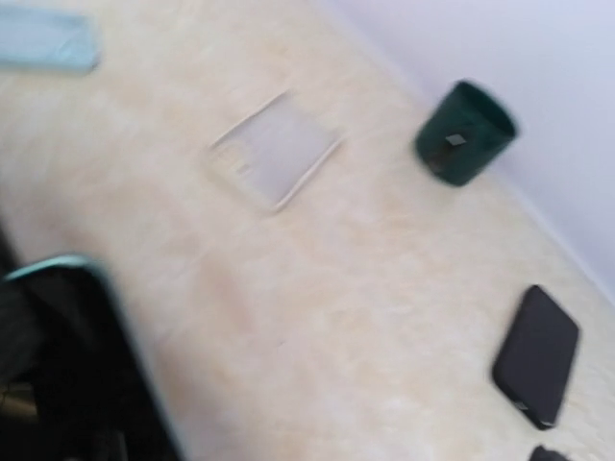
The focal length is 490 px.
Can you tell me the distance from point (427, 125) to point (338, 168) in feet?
0.437

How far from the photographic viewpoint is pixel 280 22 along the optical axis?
1.904ft

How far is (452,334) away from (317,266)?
12.7cm

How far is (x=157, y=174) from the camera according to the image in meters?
0.348

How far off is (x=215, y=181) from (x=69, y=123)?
0.390ft

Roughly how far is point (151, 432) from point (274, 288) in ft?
0.429

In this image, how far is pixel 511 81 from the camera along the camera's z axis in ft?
1.865

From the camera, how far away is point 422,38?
0.619 metres

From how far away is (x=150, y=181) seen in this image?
1.123 ft

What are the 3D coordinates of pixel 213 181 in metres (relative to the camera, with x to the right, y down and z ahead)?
(-0.068, -0.037, 0.370)

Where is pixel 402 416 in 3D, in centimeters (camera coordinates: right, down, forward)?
(6.8, 12.6, 31.9)

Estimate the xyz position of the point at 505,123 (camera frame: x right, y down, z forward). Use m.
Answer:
(0.224, -0.118, 0.511)

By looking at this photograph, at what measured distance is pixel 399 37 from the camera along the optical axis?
0.637m

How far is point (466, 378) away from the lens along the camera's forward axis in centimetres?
36.5

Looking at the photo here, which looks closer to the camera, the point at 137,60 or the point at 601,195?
the point at 137,60

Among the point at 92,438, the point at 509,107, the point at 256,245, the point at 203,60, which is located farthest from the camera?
the point at 509,107

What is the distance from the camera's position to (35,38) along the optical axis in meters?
0.366

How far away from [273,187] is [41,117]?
0.186m

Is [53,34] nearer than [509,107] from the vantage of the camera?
Yes

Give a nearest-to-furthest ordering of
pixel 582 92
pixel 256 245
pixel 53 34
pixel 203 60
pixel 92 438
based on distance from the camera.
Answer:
pixel 92 438, pixel 256 245, pixel 53 34, pixel 203 60, pixel 582 92

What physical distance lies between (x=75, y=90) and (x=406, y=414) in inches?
13.70

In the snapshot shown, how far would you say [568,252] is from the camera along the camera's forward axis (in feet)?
1.899

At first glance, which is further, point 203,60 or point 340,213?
point 203,60
